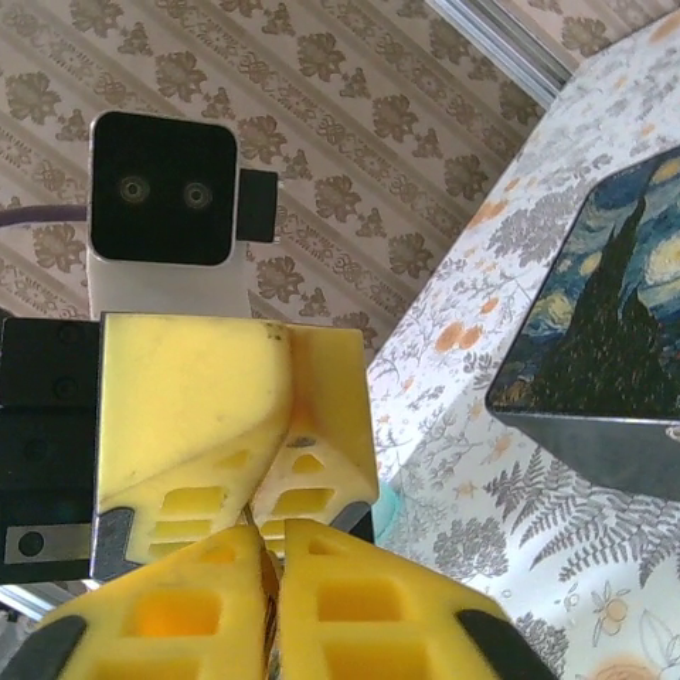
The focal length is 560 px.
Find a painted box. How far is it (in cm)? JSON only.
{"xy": [602, 378], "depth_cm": 25.1}
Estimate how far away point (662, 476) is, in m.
0.257
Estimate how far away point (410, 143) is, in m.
0.795
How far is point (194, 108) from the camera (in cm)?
75.1
